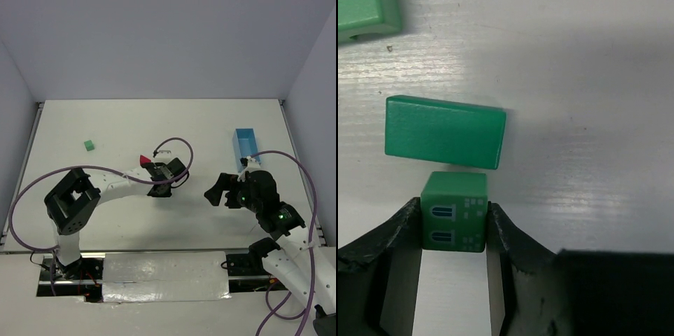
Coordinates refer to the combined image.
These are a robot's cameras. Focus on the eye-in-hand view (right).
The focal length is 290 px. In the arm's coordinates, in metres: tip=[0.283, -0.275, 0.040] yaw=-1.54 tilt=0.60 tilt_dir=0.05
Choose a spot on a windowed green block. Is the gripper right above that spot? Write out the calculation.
Windowed green block: pixel (454, 205)
Where the gripper would land: (454, 207)
Offset right in the picture ≈ 0.000 m
Offset up in the picture ≈ 0.008 m
Picture right, in the arm's axes = (cos(yaw), sin(yaw)) = (cos(-1.54), sin(-1.54)) = (0.031, -1.000)
Picture up, in the arm's axes = (-sin(yaw), cos(yaw)) = (1.000, 0.031)
Move = offset right × picture right + offset up × picture up = 0.000 × (0.031, -1.000) + 0.008 × (1.000, 0.031) = (0.008, 0.000) m
Goal = tip + move = (0.283, -0.275) + (0.008, 0.000) = (0.291, -0.275) m
Length of the move = √(0.008² + 0.000²) = 0.008 m
Lined up (within 0.02 m)? 0.008 < 0.02, so yes
